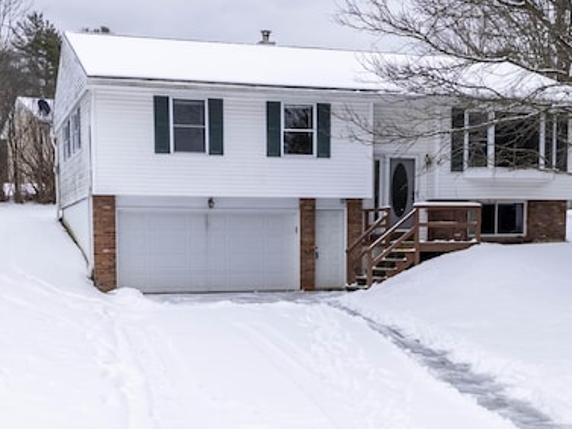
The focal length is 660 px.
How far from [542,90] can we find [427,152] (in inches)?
226

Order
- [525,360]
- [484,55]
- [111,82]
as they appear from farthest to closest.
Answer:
[111,82]
[484,55]
[525,360]

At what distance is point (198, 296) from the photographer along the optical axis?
1448 centimetres

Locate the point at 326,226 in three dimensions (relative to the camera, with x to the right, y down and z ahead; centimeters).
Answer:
(101, 30, 1598)

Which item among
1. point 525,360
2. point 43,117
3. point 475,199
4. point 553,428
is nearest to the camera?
point 553,428

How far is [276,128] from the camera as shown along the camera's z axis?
15092mm

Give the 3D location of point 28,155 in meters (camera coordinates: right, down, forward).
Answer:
(-10.85, -2.49, 28.31)

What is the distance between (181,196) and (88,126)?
2507 mm

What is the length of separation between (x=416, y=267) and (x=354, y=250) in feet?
8.40

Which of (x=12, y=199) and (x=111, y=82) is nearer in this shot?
(x=111, y=82)

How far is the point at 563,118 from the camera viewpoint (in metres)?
12.2

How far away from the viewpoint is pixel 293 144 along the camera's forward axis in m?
15.3

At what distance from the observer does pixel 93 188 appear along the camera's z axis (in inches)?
555

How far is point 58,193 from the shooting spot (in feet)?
69.6

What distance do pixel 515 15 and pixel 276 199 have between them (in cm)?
682

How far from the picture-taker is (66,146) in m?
19.5

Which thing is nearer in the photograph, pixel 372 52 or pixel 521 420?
pixel 521 420

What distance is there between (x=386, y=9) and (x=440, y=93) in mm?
1760

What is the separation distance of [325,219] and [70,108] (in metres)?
7.38

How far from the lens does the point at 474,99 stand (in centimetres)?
1119

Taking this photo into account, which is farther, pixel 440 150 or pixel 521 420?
pixel 440 150

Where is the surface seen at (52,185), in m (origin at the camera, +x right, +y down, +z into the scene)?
(-9.59, -1.18, 27.57)

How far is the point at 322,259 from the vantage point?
1599 centimetres
